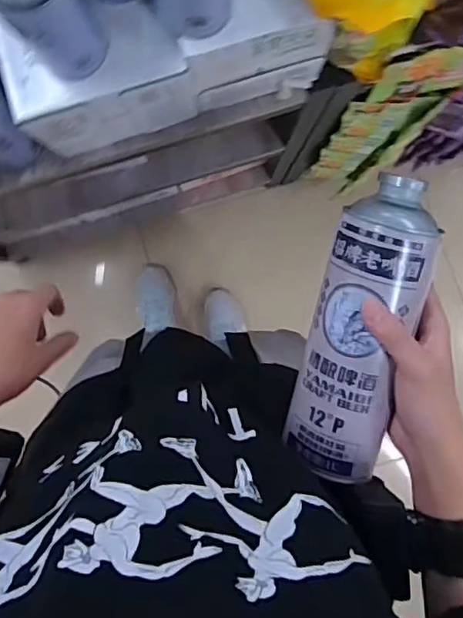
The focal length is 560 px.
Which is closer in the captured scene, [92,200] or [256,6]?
[256,6]

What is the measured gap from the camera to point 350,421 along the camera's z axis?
0.47 metres

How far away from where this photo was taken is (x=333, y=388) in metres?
0.47

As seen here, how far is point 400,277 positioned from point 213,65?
320 mm

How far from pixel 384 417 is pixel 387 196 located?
174 mm

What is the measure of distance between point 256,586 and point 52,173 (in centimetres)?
63.4

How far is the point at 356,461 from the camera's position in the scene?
0.48 meters

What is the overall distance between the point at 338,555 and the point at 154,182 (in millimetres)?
895

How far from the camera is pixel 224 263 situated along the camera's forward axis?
4.979 feet

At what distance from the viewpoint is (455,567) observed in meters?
0.45

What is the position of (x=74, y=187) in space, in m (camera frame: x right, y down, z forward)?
(-0.318, -0.246, 1.096)

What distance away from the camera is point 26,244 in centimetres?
155.2

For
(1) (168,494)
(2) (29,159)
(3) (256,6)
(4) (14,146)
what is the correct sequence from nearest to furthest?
(1) (168,494) → (3) (256,6) → (4) (14,146) → (2) (29,159)

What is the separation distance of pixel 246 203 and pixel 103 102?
873 millimetres

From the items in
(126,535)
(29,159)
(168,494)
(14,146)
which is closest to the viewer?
(126,535)

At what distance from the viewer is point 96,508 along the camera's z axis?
33.0 centimetres

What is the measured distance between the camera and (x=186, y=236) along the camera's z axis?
1558 mm

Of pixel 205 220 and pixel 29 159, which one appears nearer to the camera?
pixel 29 159

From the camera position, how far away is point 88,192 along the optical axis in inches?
43.62

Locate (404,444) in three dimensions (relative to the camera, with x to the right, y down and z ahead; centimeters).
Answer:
(13.6, 10.3, 48.8)

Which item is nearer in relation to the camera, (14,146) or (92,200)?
(14,146)

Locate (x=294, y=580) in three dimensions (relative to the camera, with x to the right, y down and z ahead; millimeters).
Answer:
(30, 133, 314)

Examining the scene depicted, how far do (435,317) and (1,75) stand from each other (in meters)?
0.51
